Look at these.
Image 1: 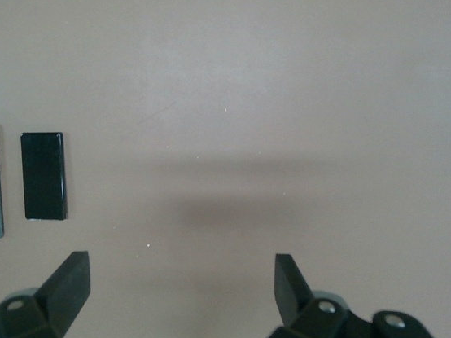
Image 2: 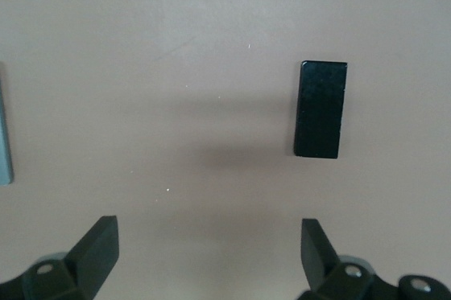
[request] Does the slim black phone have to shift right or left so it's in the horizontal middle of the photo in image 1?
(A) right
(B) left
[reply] (A)
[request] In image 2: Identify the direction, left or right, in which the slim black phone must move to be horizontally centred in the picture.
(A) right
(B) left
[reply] (B)
